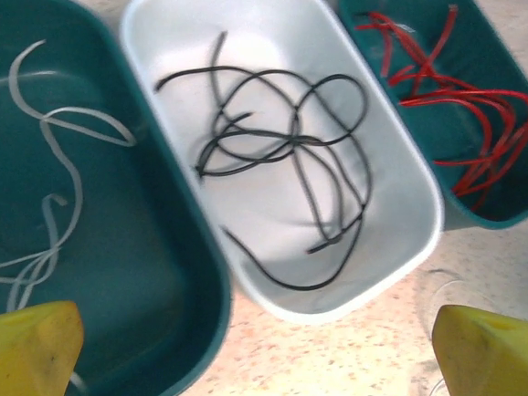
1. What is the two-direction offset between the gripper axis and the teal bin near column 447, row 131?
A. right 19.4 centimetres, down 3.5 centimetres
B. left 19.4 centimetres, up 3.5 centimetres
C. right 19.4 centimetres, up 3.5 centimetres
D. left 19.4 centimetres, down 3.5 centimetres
A
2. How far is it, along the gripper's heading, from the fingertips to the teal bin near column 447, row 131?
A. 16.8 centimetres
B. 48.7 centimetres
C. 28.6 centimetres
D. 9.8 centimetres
C
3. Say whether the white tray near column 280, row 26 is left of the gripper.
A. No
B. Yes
A
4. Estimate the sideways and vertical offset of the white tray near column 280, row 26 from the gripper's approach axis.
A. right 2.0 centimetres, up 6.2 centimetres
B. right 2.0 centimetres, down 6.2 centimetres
A
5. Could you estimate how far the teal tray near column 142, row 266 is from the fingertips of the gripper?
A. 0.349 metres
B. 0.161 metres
B
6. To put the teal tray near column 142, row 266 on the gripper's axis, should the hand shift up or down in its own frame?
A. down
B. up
A
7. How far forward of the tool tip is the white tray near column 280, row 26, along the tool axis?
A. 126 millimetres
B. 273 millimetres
B
